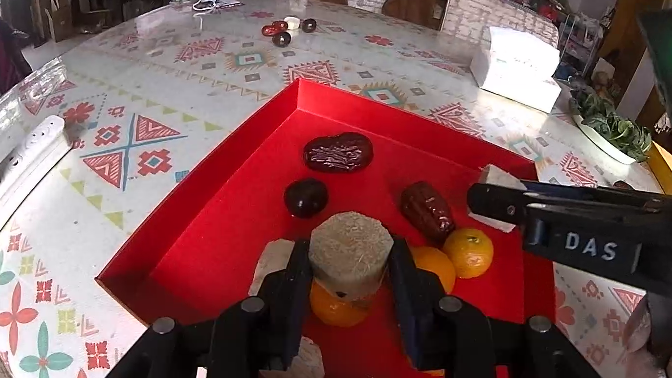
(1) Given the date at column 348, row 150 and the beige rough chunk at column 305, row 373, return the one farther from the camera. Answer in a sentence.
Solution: Of the date at column 348, row 150 and the beige rough chunk at column 305, row 373, the camera is farther from the date.
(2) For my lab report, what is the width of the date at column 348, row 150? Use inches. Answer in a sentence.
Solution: The real-world width of the date at column 348, row 150 is close to 1.1 in.
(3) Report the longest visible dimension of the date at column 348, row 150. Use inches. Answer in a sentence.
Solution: The object referred to as the date at column 348, row 150 is roughly 2.0 in long.
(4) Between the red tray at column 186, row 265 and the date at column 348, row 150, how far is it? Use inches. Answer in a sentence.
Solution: The distance separating the date at column 348, row 150 and the red tray at column 186, row 265 is roughly 5.3 in.
